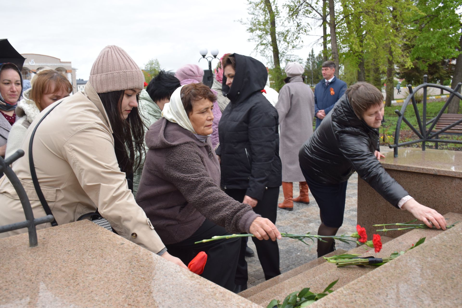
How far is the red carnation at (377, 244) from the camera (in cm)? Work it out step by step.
Edges: (375, 234), (378, 252)
True size ≈ 10.7 cm
Size in the image = √((378 - 375)² + (252 - 234)²) = 18 px
Focal length ≈ 390 px
Distance from the camera = focal length × true size / size in the image = 390 × 10.7 / 18 = 231.8 cm
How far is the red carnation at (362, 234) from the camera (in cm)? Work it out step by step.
Edges: (358, 224), (361, 242)
True size ≈ 11.4 cm
Size in the image = √((361 - 358)² + (242 - 224)²) = 18 px
Distance from the camera = focal length × true size / size in the image = 390 × 11.4 / 18 = 247.0 cm
